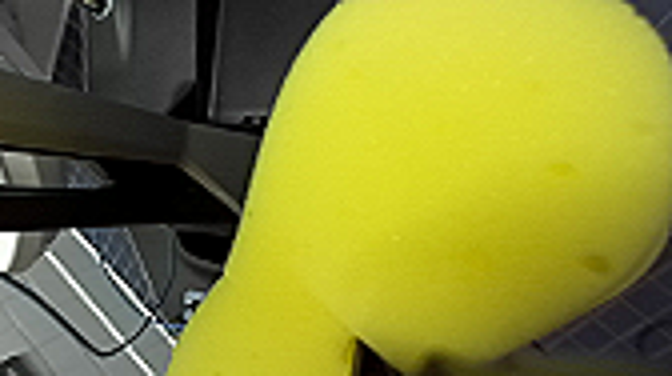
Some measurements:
the spot at <182, 78> camera distance	18.0 inches
the spot at <290, 22> depth	16.7 inches
the spot at <118, 54> range from camera	19.8 inches
distance camera to the spot at <210, 30>	18.1 inches
the spot at <222, 26> z distance from camera	18.5 inches
the spot at <122, 78> observed depth	19.8 inches
viewer distance to the spot at <218, 86>	18.6 inches
